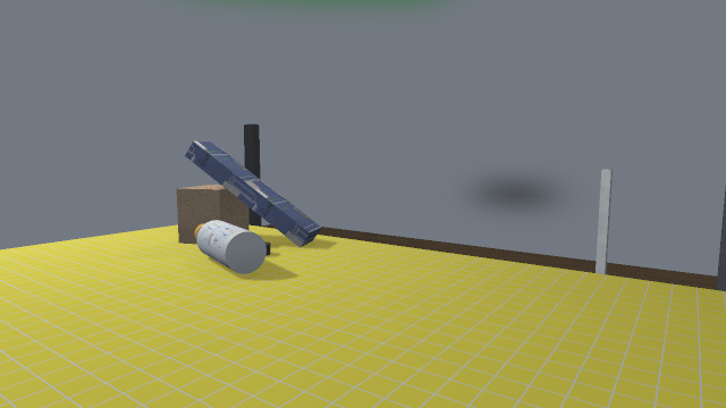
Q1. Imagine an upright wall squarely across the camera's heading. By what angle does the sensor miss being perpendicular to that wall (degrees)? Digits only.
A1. 84

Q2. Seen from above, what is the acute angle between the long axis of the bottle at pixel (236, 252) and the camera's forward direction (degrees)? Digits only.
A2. 36

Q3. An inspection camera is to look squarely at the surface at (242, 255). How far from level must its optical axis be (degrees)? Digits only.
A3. 0

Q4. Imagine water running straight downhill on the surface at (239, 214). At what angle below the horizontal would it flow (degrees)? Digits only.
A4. 90

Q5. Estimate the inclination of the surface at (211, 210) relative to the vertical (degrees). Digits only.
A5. 0

